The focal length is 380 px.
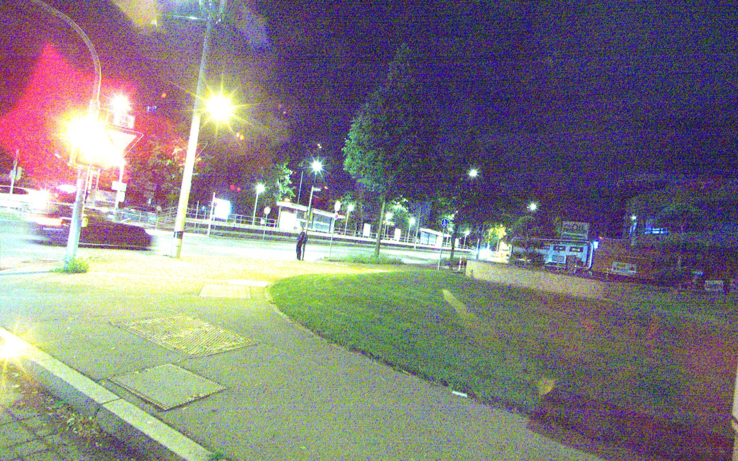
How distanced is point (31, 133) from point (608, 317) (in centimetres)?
5489

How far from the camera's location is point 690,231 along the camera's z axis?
11033mm

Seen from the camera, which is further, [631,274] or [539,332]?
[631,274]

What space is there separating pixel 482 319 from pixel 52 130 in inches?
2132

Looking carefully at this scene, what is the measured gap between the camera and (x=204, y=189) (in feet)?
250

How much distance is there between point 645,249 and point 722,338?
59.6m

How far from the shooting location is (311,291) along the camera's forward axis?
26.4ft

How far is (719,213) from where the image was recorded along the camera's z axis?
141 feet

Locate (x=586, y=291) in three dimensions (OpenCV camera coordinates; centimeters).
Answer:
(434, 97, 763)

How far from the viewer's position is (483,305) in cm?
632

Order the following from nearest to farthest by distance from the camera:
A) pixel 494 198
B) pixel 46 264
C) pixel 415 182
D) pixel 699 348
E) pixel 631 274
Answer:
pixel 699 348, pixel 46 264, pixel 415 182, pixel 494 198, pixel 631 274

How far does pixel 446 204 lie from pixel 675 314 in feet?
100.0

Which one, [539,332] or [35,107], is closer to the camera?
[539,332]

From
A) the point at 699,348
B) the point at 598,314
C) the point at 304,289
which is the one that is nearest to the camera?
the point at 699,348

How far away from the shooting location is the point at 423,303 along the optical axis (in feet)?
21.3

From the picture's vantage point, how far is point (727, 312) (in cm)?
776

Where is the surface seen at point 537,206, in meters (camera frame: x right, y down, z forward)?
(26.03, -5.22, 59.07)

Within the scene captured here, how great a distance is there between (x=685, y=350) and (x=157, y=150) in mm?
49669

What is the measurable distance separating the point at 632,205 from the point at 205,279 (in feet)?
196

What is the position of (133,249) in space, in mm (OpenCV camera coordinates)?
(-9398, 339, 15010)

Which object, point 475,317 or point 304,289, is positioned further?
point 304,289

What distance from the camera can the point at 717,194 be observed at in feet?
132

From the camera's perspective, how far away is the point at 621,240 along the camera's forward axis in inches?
2201
